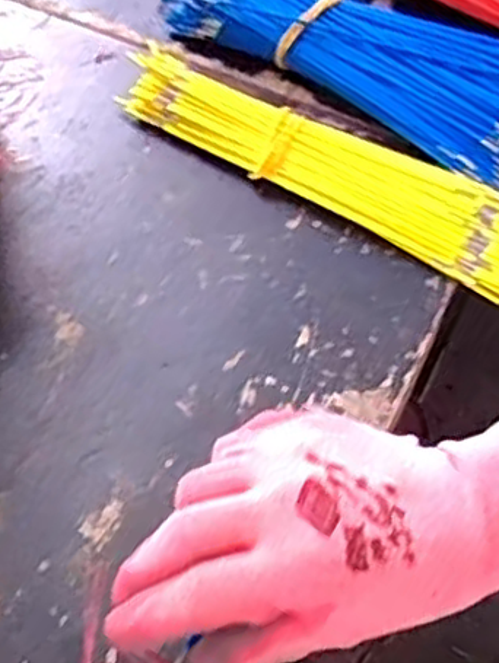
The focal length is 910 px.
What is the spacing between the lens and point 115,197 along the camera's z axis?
0.502 metres

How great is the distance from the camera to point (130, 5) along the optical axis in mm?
573

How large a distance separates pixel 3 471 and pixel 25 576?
5.2 centimetres

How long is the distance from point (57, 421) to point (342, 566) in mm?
190

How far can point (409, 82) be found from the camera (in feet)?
1.665

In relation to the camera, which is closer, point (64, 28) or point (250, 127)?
point (250, 127)

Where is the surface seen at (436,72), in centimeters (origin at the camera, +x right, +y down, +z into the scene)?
(10.5, -14.6, 50.9)

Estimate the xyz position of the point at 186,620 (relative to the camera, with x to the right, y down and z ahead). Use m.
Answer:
(-0.021, 0.094, 0.302)

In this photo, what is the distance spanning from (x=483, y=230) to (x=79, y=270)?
0.691 ft

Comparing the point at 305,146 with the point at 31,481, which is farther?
the point at 305,146

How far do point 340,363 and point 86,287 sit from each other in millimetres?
138

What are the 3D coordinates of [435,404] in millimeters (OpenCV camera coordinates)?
(211, 82, 1050)

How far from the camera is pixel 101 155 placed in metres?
0.517

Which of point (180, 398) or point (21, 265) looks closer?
point (180, 398)

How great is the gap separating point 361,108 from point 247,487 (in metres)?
0.279

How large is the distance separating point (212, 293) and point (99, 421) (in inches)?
3.48

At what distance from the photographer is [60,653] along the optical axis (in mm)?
376

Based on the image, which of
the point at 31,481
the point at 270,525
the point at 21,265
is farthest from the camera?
the point at 21,265

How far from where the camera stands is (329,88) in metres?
0.518

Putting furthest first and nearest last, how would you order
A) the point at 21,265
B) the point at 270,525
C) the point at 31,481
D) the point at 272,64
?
the point at 272,64 > the point at 21,265 > the point at 31,481 > the point at 270,525

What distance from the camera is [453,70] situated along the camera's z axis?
1.673ft

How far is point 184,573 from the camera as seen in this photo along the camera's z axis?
305 mm

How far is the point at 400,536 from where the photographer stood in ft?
0.992
